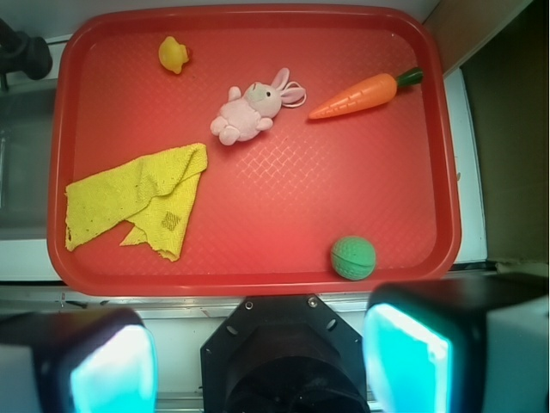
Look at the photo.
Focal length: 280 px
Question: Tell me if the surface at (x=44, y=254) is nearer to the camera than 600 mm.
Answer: Yes

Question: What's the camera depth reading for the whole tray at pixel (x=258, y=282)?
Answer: ~261 mm

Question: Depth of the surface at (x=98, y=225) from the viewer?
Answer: ~271 mm

